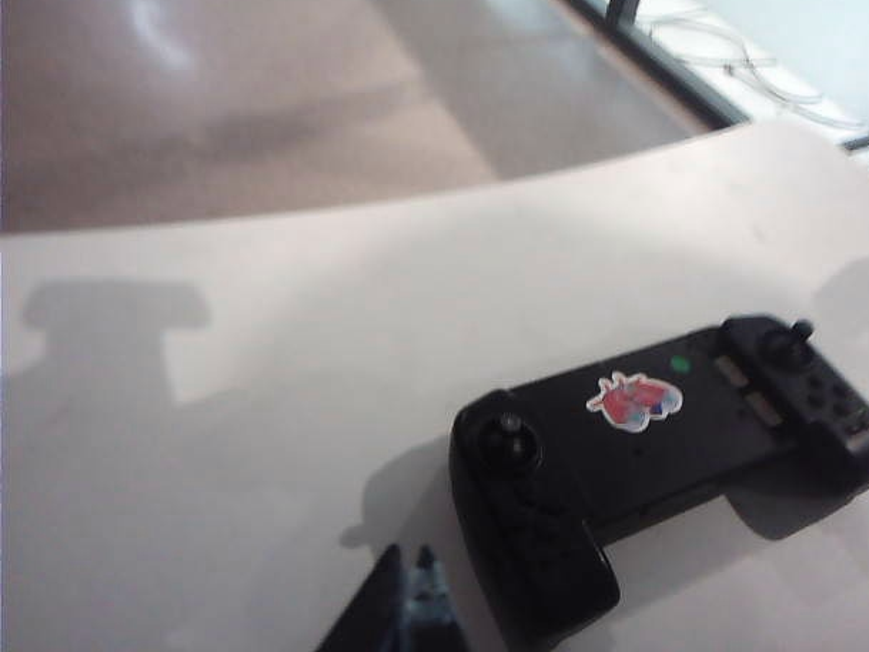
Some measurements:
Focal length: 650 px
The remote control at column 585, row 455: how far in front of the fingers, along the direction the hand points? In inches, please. 6.6 in.
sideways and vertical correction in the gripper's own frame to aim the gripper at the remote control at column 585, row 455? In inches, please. 2.5 in to the right; 5.0 in down.
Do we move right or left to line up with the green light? Right.
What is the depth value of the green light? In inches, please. 13.8 in.
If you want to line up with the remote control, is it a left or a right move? Right.
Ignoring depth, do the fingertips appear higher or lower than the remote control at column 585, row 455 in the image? Lower.
